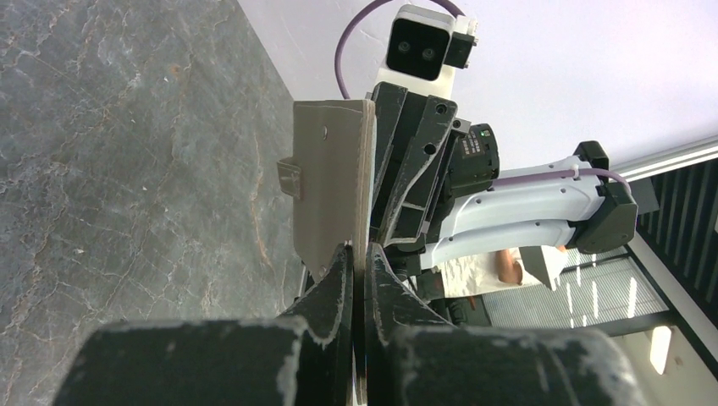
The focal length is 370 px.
Work out how far pixel (465, 337) is from the camera's viewpoint. Give it in mm. Digits only.
=> 33
the depth at pixel (399, 285) (mm)? Digits only.
=> 96
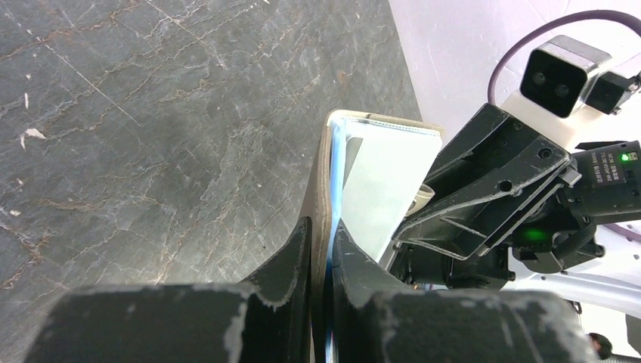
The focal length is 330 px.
Work out how far pixel (431, 144) is from the camera's viewpoint. Give it in mm. Digits only.
=> 162
the depth at pixel (102, 47) (mm)? Digits only.
=> 202
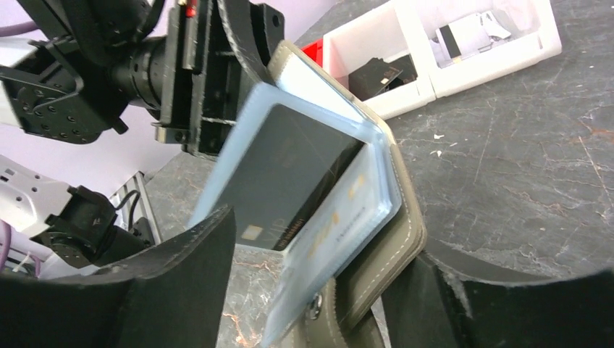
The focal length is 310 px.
Work out how far pixel (594, 41) is from the camera's viewpoint. Give it in mm. Digits only.
=> 324
the depth at pixel (278, 77) (mm)? Digits only.
=> 180
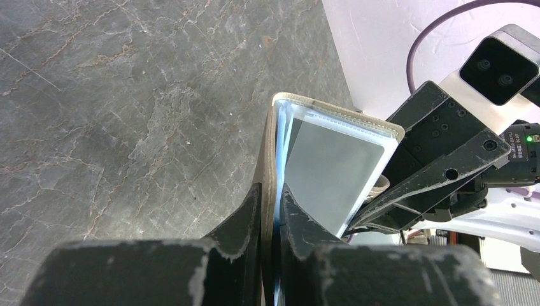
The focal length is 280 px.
Work out how far pixel (477, 80) is from the camera's viewpoint. Give it in mm. Digits only.
=> 210
the depth at pixel (37, 69) (mm)? Digits only.
=> 182
